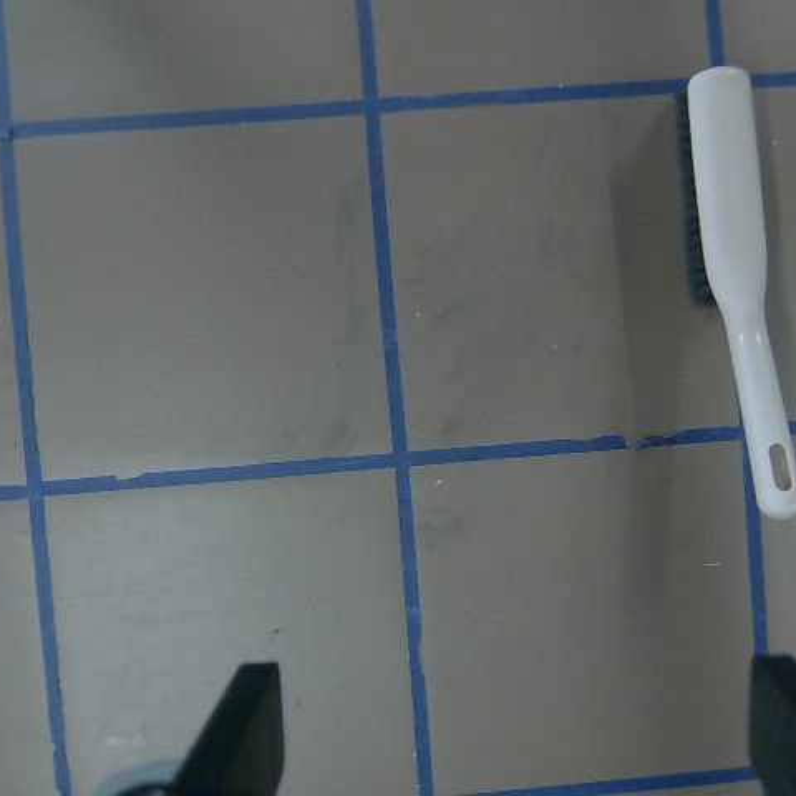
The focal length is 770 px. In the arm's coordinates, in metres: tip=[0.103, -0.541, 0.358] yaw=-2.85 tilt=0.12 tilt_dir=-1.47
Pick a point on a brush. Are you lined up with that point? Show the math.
Brush: at (725, 231)
Going straight down, the gripper lands at: (462, 499)
Gap right in the picture ~ 0.162 m
Gap up in the picture ~ 0.168 m
Picture right, in the arm's axes = (cos(yaw), sin(yaw)) = (cos(-2.85), sin(-2.85)) = (-0.958, -0.287)
Picture up, in the arm's axes = (-sin(yaw), cos(yaw)) = (0.287, -0.958)
Move = gap right * picture right + gap up * picture up = 0.162 * (-0.958, -0.287) + 0.168 * (0.287, -0.958) = (-0.107, -0.207) m
New position = tip + move = (0.103, -0.541) + (-0.107, -0.207) = (-0.004, -0.748) m
Distance to move = sqrt((-0.107)**2 + (-0.207)**2) = 0.233 m
Lined up (within 0.02 m)? 0.233 >= 0.02, so no
